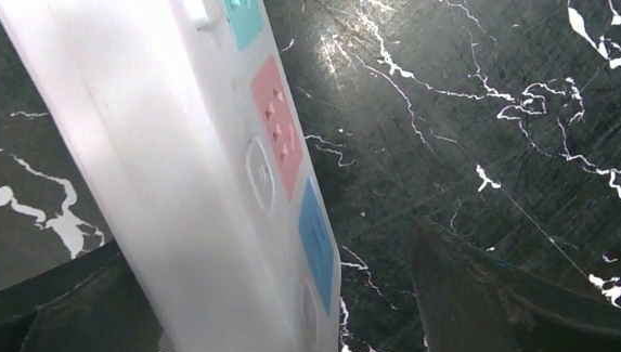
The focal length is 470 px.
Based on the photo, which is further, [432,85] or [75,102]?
[432,85]

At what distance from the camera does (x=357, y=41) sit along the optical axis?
16.4cm

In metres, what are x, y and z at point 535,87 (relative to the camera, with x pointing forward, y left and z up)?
(0.185, -0.089, 0.035)

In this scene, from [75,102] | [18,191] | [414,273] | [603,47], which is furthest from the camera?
[603,47]

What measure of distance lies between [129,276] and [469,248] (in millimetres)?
79

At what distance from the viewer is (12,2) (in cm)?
7.3

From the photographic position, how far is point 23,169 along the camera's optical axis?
158mm

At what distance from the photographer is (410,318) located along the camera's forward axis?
0.221 metres

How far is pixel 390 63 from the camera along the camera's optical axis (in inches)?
6.68

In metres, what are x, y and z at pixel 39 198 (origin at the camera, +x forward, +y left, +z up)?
(0.163, 0.096, -0.008)

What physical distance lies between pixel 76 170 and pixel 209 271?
0.094 m

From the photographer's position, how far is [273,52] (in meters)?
0.140

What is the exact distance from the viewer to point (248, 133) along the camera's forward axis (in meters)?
0.102

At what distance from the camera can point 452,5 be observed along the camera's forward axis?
0.544 feet

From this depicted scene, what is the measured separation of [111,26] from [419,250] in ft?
0.322

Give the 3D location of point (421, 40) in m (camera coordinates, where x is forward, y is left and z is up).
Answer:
(0.169, -0.040, 0.049)

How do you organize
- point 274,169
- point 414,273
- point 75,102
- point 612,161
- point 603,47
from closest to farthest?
point 75,102 → point 274,169 → point 414,273 → point 603,47 → point 612,161

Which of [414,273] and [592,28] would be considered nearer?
[414,273]

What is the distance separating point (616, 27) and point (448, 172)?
85mm

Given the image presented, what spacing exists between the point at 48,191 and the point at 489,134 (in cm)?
16.9

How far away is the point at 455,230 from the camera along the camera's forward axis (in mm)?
206

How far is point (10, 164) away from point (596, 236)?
25.0cm

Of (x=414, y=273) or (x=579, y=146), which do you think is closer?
(x=414, y=273)
